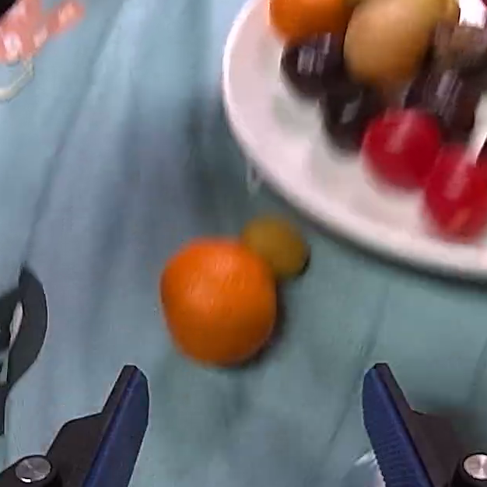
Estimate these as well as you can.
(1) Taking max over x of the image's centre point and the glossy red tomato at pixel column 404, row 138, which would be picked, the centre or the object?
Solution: the object
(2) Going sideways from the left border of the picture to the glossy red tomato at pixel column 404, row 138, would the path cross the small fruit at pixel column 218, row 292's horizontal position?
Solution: yes
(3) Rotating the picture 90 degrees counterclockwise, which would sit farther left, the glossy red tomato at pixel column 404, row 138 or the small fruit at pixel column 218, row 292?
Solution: the glossy red tomato
